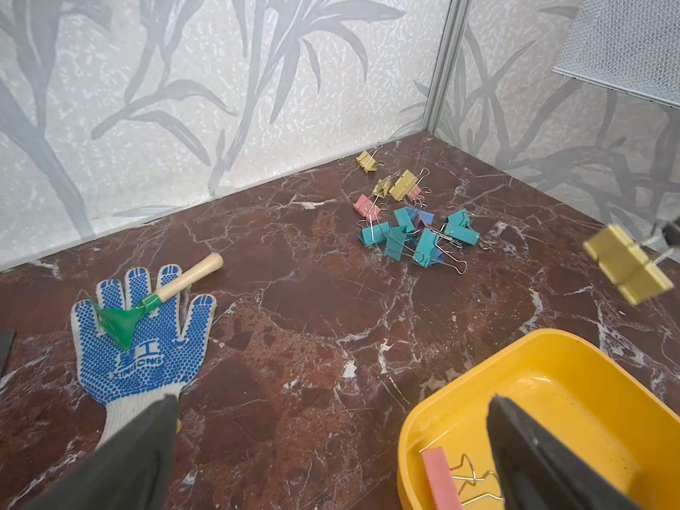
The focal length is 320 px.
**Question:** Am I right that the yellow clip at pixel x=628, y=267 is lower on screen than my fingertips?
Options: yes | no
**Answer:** no

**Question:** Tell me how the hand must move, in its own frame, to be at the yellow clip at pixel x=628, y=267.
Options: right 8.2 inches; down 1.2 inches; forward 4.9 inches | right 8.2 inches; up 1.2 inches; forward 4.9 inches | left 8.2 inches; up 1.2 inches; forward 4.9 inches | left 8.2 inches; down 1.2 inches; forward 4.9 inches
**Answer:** right 8.2 inches; down 1.2 inches; forward 4.9 inches

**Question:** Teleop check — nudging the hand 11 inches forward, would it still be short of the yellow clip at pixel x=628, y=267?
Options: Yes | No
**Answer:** No

